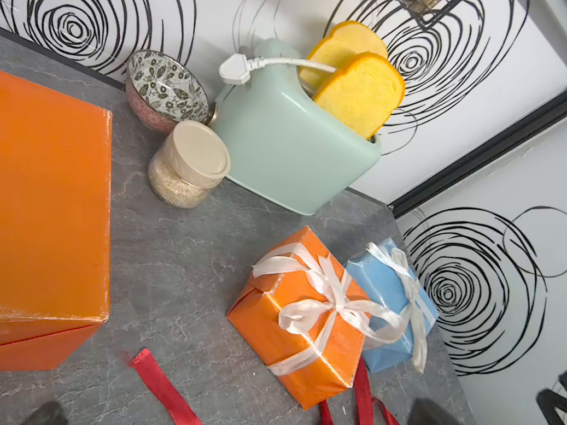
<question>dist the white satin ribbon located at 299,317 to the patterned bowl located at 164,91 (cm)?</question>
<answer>Close to 34.5 centimetres.</answer>
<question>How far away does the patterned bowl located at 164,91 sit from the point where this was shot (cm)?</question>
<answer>52.7 centimetres.</answer>
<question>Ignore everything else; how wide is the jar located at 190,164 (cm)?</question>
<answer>It measures about 7.4 centimetres.</answer>
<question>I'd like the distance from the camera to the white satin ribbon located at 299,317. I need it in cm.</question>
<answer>Depth: 37.8 centimetres.</answer>
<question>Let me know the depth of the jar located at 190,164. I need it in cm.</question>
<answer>Maybe 40.4 centimetres.</answer>
